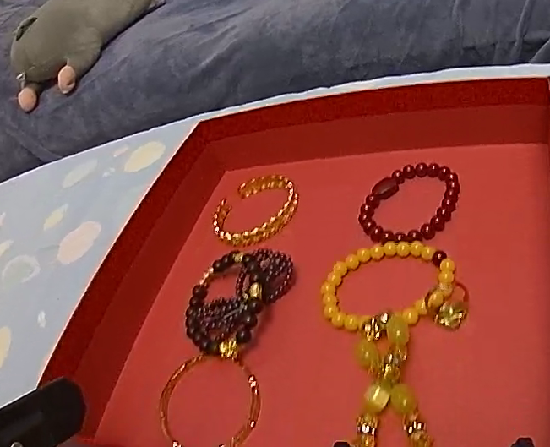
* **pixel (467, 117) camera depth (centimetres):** 31
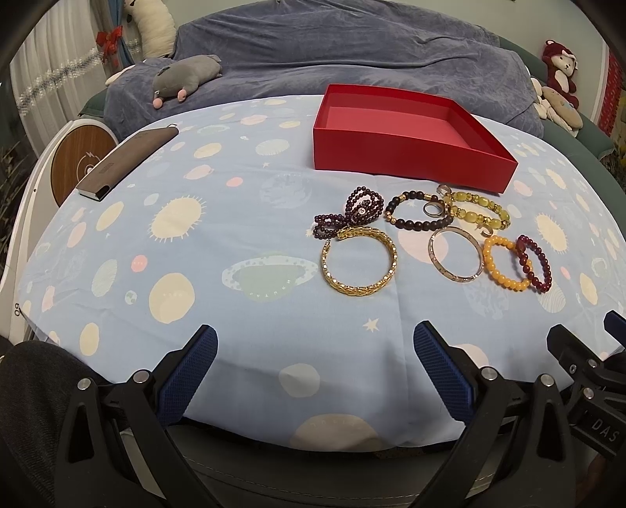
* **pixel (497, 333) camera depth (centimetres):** 14
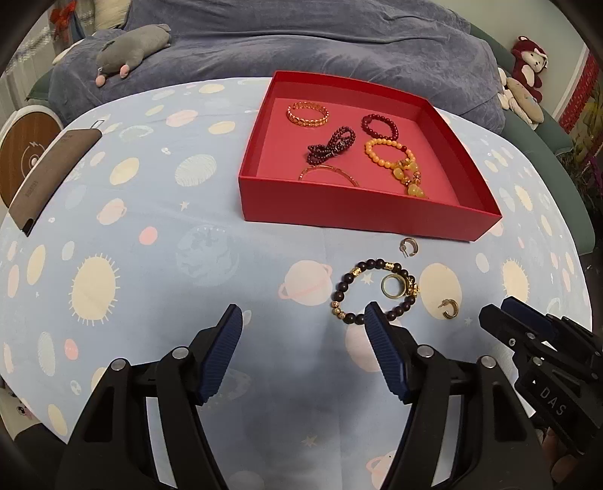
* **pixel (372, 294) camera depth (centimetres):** 17
